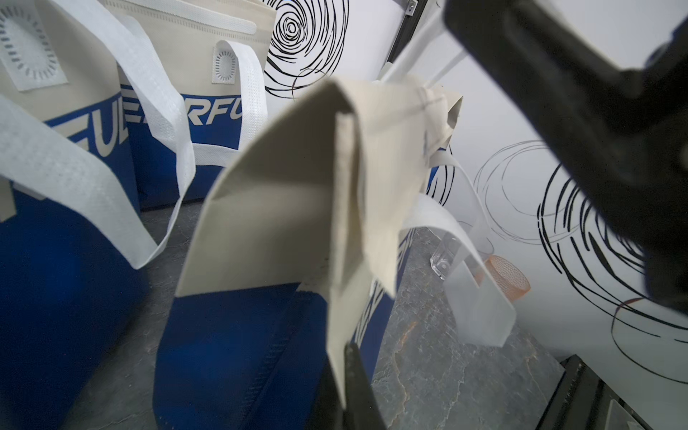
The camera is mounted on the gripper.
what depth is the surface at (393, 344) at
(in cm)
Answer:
around 32.0 cm
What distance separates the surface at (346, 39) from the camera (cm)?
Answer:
around 63.7 cm
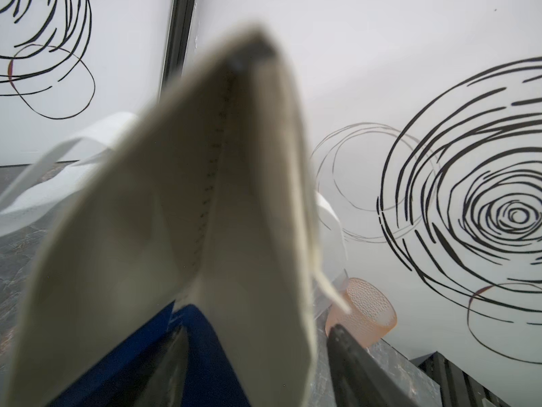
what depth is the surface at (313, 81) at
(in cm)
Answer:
around 40.7 cm
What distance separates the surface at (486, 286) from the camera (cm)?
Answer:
around 35.2 cm
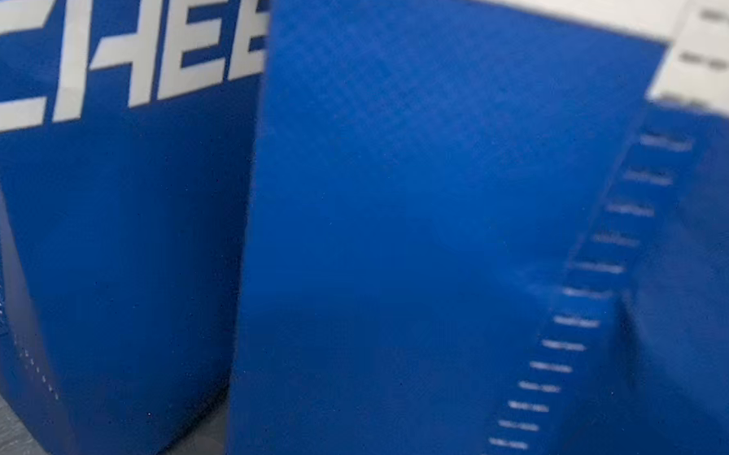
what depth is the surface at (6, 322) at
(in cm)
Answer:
around 18.7 cm
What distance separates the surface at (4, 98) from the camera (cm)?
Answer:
around 12.8 cm
